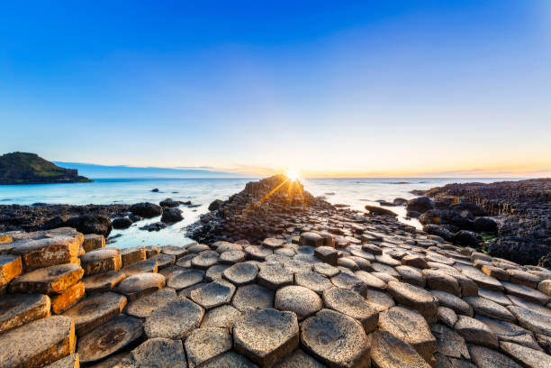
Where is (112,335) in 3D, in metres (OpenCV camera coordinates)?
(-1.61, 1.50, 1.88)

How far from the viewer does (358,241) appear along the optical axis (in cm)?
556

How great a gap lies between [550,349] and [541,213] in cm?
1574

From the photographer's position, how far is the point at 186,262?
3.54 m

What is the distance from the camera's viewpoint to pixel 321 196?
25.1m

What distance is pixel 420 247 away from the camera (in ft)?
17.5

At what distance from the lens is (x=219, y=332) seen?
1.83 m

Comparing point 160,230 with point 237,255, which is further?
point 160,230

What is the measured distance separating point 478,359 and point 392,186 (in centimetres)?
6073

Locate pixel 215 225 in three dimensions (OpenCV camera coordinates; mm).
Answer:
(-2951, 2063, 9352)

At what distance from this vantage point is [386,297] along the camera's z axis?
105 inches

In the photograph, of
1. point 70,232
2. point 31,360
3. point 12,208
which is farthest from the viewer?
point 12,208

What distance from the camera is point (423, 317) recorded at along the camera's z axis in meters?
2.30

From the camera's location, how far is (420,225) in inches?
408

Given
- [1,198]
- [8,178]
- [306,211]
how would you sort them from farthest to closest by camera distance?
1. [8,178]
2. [1,198]
3. [306,211]

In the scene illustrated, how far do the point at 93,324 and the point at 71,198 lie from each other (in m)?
32.5

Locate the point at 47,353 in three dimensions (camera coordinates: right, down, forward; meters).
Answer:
(-1.72, 1.27, 1.43)

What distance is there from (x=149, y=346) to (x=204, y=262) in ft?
5.70

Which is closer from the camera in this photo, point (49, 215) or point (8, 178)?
point (49, 215)

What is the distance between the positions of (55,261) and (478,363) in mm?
4794

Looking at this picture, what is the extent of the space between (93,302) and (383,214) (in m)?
14.2

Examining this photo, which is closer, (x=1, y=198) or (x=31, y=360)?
(x=31, y=360)

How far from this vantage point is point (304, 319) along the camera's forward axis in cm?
203
